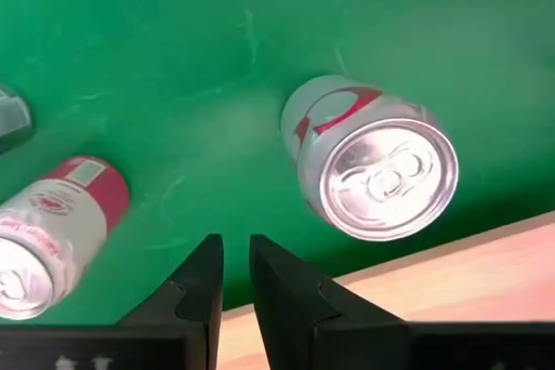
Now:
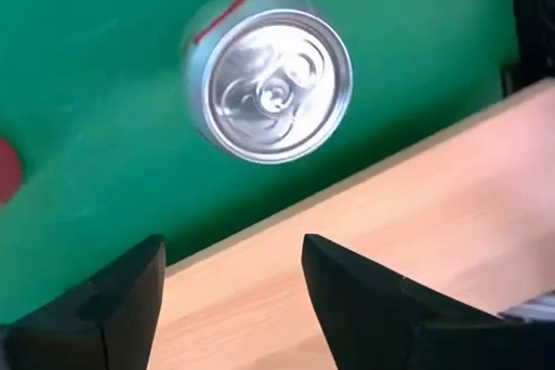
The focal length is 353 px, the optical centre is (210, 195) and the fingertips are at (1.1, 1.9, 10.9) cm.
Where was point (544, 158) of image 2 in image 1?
out of view
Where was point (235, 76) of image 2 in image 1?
[350, 165]
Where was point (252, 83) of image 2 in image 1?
[365, 173]
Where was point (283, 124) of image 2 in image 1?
[388, 208]
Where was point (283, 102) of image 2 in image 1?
[391, 191]
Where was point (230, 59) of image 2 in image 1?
[347, 152]
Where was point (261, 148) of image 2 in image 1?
[363, 226]
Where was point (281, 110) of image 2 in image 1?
[388, 197]
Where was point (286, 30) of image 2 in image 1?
[402, 133]
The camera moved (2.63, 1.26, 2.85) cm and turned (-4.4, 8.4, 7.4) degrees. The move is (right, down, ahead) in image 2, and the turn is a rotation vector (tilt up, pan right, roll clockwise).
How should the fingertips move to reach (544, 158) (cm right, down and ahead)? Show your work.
In image 1: out of view, so can't triangulate
Depth by eye: about 24.2 cm
Right of the camera: about 23.3 cm
Down from the camera: about -2.6 cm
Offset = (right, down, depth) - fingertips = (23.3, -2.6, 24.2) - (1.1, 1.9, 10.9) = (22.2, -4.5, 13.3) cm
Between the fingers? no
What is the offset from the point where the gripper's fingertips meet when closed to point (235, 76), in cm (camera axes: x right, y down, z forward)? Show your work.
In image 1: (350, 165)
Lens distortion: small
Without the rotation = (350, 165) rotated by (4.4, -8.4, -7.4) degrees = (288, 125)
Shift in x = 288 - 235 = 53 px
Pixels from centre = 288 - 210 = 78 px
Depth = (focal length * move right - pixels from centre * move ahead) / shift = (353 * 2.63 - 78 * 2.85) / 53 = (928.39 - 222.3) / 53 = 706.09 / 53 = 13.3 cm
Right of the camera = (x - centre x) * depth / focal length = (235 - 210) * 13.3 / 353 = 0.9 cm
Down from the camera = (y - centre y) * depth / focal length = (76 - 195) * 13.3 / 353 = -4.5 cm
Offset = (right, down, depth) - fingertips = (0.9, -4.5, 13.3) - (1.1, 1.9, 10.9) = (-0.2, -6.4, 2.4) cm
Between the fingers? no
